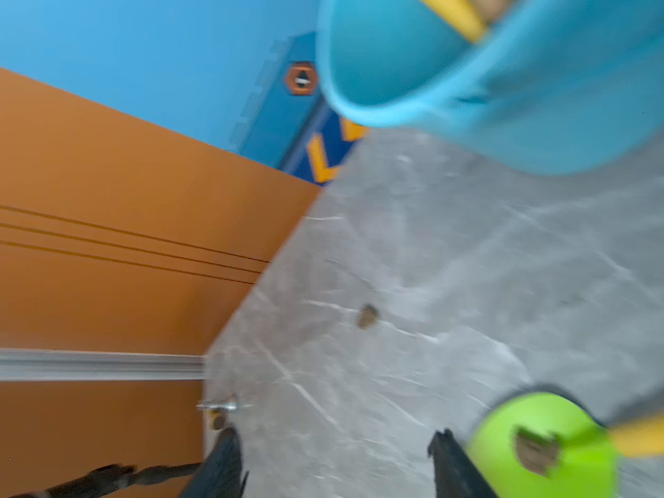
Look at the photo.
(1) Gripper-frame vertical error to the light-blue bucket near (600, 3)?
Solution: Up: 10.7 centimeters.
(2) Relative to my gripper, is the light-blue bucket near (600, 3) on the left or the right?
Solution: Right.
(3) What's the remaining forward stroke to the light-blue bucket near (600, 3)?
Solution: Approx. 10.6 centimeters.
